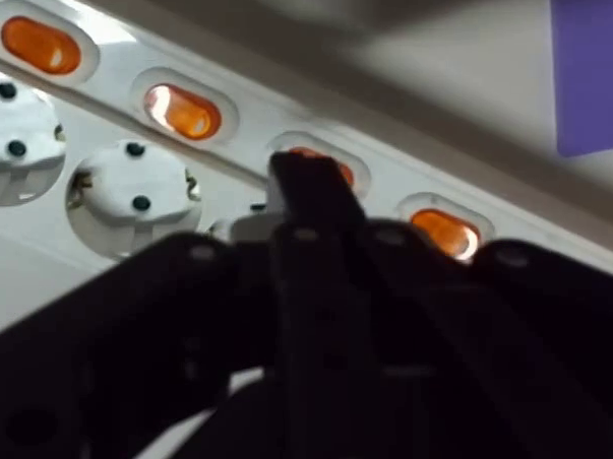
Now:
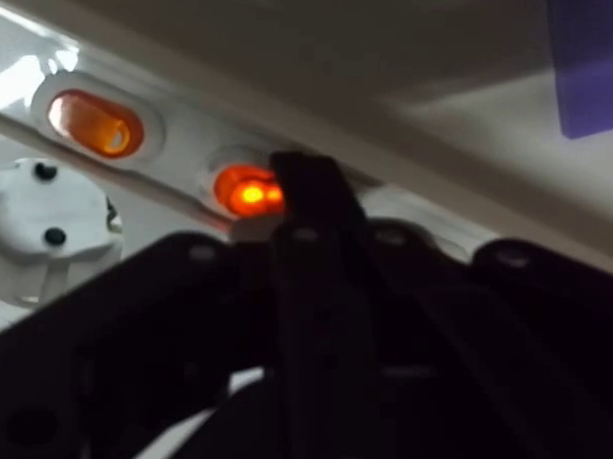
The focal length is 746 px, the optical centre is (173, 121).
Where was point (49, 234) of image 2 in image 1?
[136, 201]
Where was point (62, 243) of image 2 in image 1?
[147, 208]
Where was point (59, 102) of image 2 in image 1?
[152, 93]
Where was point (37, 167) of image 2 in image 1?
[128, 145]
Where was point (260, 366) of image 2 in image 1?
on the gripper
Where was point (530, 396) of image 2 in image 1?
on the gripper
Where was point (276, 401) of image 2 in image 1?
on the gripper
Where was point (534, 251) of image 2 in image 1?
on the gripper
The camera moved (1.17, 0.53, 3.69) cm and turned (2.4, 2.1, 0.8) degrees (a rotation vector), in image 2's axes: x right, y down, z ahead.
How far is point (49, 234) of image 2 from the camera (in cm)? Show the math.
Same point in image 1: (136, 201)
Lens distortion: small
Without the rotation = (136, 201) rotated by (-2.4, -2.1, -0.8) degrees = (110, 234)
Shift in x = 110 - 49 = 61 px
Pixels from centre = 110 - 173 = -63 px
Depth = (focal length · move right - pixels from centre · move ahead) / shift = (746 · 1.17 - (-63) · 3.69) / 61 = (872.82 - (-232.47)) / 61 = 1105.29 / 61 = 18.1 cm
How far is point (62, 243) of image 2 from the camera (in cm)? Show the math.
Same point in image 1: (147, 208)
Lens distortion: small
Without the rotation = (147, 208) rotated by (-2.4, -2.1, -0.8) degrees = (121, 241)
Shift in x = 121 - 62 = 59 px
Pixels from centre = 121 - 173 = -52 px
Depth = (focal length · move right - pixels from centre · move ahead) / shift = (746 · 1.17 - (-52) · 3.69) / 59 = (872.82 - (-191.88)) / 59 = 1064.7 / 59 = 18.0 cm
